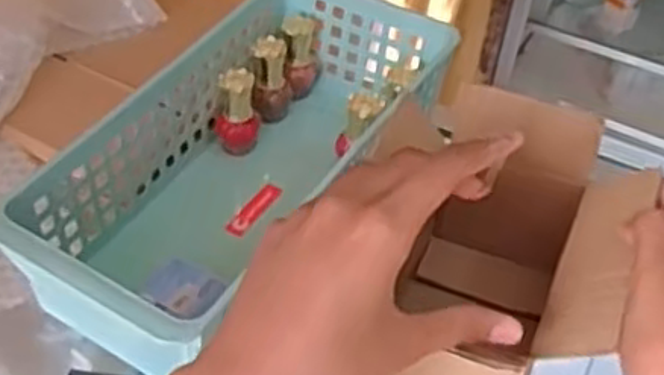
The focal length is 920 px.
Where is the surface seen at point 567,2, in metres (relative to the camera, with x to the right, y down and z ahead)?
(0.567, -0.447, 2.270)

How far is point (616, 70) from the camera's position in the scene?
2058 mm

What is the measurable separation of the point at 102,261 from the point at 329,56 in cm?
21.8

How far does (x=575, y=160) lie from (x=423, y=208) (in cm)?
16.3

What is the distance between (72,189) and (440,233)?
0.728 ft

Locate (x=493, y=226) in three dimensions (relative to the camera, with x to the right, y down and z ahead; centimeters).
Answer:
(9.2, 2.3, 54.2)

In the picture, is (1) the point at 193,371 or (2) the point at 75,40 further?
(2) the point at 75,40

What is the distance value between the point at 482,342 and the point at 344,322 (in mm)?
75

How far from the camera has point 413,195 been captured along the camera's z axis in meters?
0.374

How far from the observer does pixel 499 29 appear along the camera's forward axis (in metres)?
1.905

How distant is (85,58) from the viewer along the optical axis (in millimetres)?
653

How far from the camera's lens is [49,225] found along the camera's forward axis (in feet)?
1.667

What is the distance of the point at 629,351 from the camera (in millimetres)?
402

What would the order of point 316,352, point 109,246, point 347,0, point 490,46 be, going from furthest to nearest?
1. point 490,46
2. point 347,0
3. point 109,246
4. point 316,352

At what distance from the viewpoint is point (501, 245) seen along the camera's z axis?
0.544 metres

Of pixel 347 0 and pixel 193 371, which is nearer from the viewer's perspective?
pixel 193 371

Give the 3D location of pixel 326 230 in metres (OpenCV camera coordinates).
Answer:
(-0.002, 0.017, 0.367)

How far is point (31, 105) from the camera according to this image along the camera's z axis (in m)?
0.625

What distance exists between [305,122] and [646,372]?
32.3 cm

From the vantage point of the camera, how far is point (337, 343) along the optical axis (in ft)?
1.175

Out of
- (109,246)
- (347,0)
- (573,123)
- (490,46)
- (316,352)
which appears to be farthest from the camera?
(490,46)

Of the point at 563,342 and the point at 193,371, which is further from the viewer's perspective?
the point at 563,342

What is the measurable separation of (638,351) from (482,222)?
16.0 centimetres
